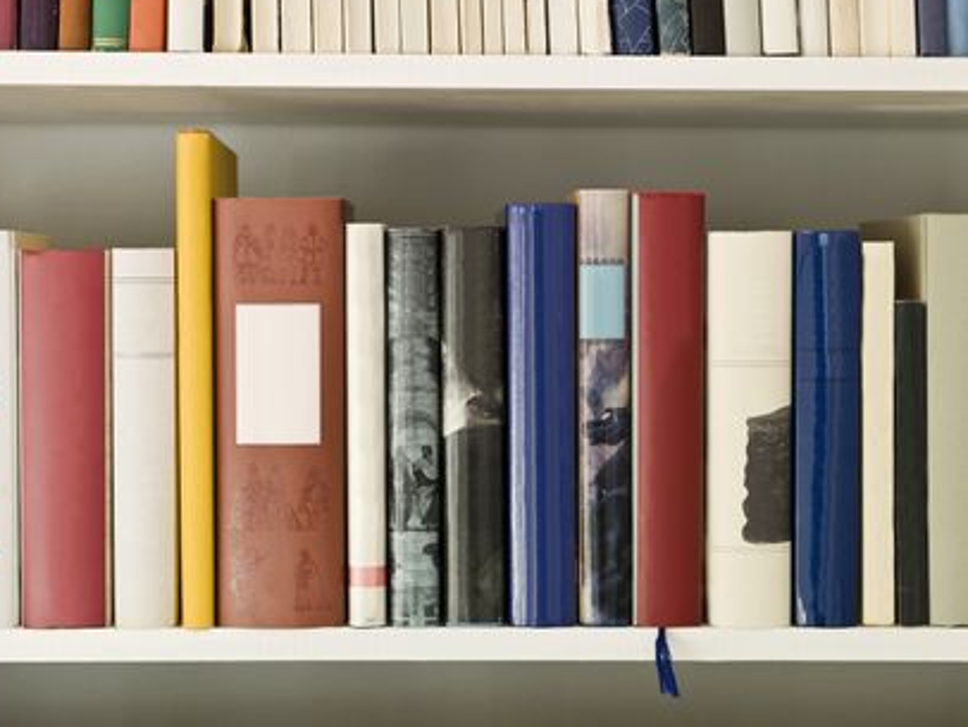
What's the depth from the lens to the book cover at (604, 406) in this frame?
The distance from the camera to the book cover at (604, 406) is 121.0 cm.
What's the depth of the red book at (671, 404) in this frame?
The distance from the camera to the red book at (671, 404) is 120.6 cm.
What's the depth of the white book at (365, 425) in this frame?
The distance from the camera to the white book at (365, 425) is 121.2 cm.
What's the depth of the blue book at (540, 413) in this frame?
The distance from the camera to the blue book at (540, 413) is 120.7 cm.
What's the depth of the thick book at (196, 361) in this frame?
The distance from the camera to the thick book at (196, 361) is 120.4 cm.
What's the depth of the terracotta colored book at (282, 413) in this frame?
The distance from the camera to the terracotta colored book at (282, 413) is 120.3 cm.
